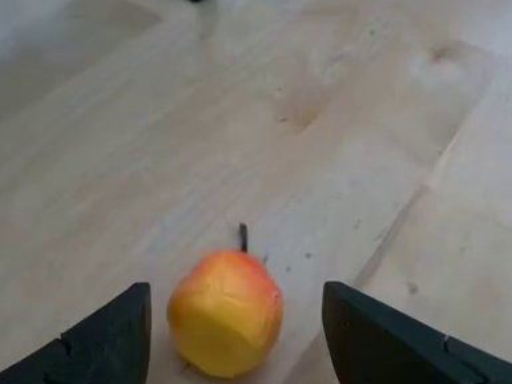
left/right shift for the fruit at [225, 304] = 0.3cm to the left
